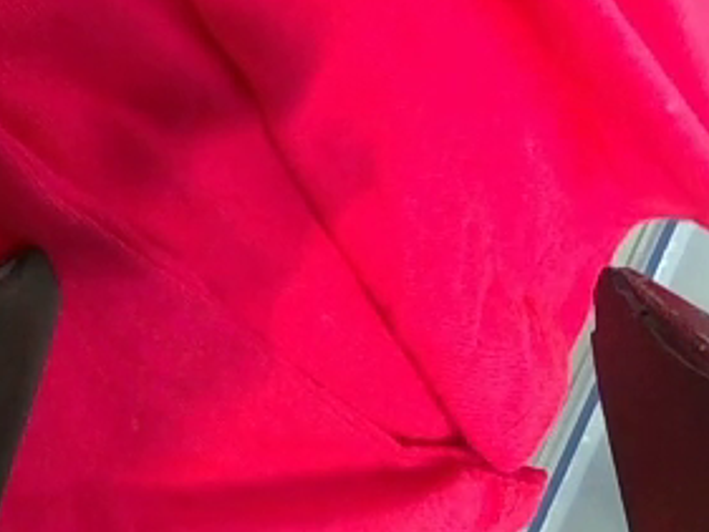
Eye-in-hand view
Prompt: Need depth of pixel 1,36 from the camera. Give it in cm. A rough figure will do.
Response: roughly 13 centimeters

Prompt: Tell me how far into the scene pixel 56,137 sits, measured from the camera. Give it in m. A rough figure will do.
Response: roughly 0.15 meters

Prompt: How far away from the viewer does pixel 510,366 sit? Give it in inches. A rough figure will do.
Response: roughly 10 inches

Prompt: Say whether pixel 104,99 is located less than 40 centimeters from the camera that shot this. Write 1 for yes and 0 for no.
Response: 1

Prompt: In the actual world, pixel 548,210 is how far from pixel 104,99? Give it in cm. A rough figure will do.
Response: roughly 15 centimeters

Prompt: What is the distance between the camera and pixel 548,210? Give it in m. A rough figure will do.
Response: roughly 0.27 meters

